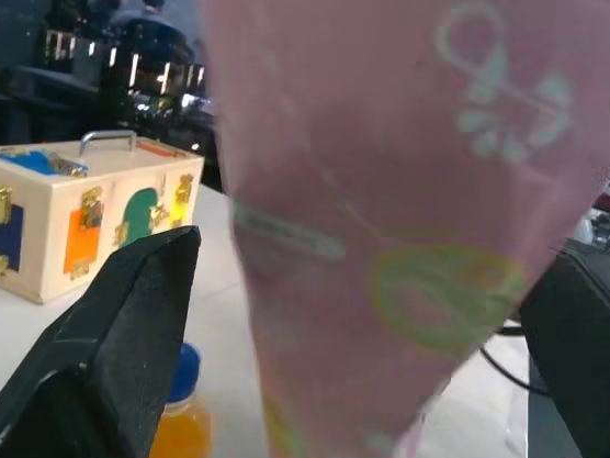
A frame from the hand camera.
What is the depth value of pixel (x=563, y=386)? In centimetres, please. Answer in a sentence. Pixel (x=563, y=386) sits 7.6cm from the camera.
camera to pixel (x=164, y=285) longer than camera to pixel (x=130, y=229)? nope
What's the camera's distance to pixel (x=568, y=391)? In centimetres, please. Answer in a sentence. Pixel (x=568, y=391) lies at roughly 7.5cm from the camera.
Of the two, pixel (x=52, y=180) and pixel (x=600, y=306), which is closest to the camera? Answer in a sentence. Between pixel (x=600, y=306) and pixel (x=52, y=180), the nearer to the camera turns out to be pixel (x=600, y=306).
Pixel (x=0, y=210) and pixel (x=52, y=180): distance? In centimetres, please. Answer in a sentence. distance from pixel (x=0, y=210) to pixel (x=52, y=180) is roughly 7.0cm
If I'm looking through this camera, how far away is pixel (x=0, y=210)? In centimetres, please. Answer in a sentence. From the lens, pixel (x=0, y=210) is about 41.7cm away.
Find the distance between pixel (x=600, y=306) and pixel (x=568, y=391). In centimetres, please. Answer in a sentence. Going straight from pixel (x=600, y=306) to pixel (x=568, y=391) covers 1.8cm.
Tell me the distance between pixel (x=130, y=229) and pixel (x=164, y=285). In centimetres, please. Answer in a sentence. The Euclidean distance from pixel (x=130, y=229) to pixel (x=164, y=285) measures 45.4cm.
